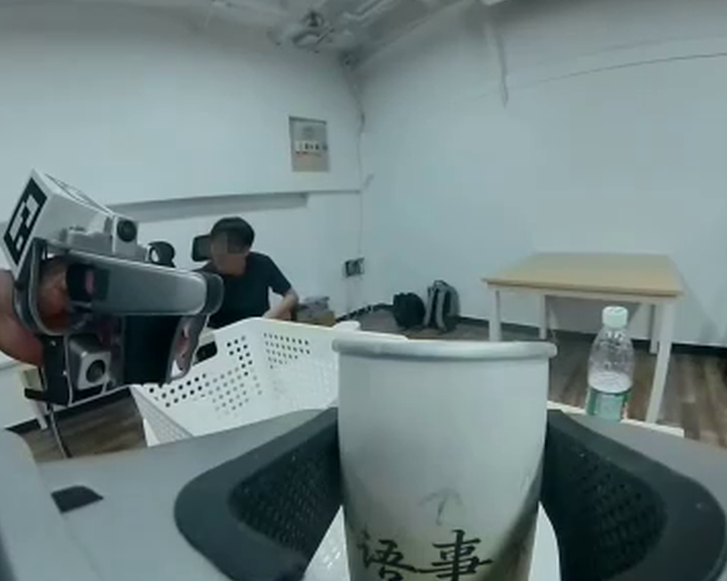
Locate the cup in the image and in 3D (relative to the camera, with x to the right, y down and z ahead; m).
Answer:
(443, 489), at (0.017, 0.048, 0.066)

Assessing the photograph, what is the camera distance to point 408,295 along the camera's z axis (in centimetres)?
314.4

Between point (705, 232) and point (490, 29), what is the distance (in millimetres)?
2390

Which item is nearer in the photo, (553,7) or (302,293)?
(553,7)

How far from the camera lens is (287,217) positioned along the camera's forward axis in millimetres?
3085

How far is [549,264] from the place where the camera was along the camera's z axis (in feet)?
5.70

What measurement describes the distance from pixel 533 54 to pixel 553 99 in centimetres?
44.1

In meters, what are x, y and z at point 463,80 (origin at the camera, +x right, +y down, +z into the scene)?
(0.822, -1.890, 2.315)

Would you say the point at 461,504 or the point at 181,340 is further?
the point at 181,340

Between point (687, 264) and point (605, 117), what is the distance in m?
1.23

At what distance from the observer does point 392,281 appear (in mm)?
3550

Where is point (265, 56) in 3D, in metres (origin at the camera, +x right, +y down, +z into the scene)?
(-1.073, -2.233, 2.604)

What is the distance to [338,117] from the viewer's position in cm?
322.2

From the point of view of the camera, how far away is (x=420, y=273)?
321.3 cm

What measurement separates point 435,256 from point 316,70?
2400 mm

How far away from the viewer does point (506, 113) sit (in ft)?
6.95

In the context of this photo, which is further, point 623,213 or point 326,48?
point 326,48

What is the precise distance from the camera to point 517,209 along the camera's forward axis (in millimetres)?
2279
